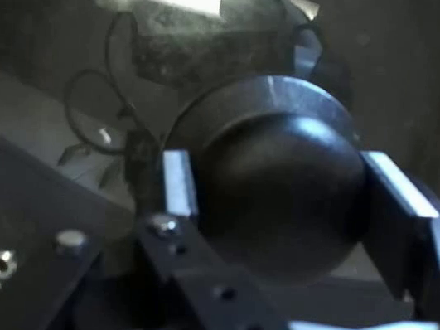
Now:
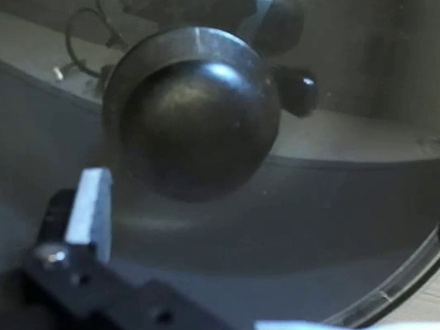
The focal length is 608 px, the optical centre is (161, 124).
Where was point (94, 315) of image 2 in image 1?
on the gripper
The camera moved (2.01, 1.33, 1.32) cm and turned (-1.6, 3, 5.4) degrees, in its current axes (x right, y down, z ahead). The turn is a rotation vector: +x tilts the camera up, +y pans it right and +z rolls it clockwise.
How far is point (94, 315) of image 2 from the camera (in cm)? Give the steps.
Match in image 1: it moves with the camera, so can't triangulate
Depth ≈ 9.5 cm
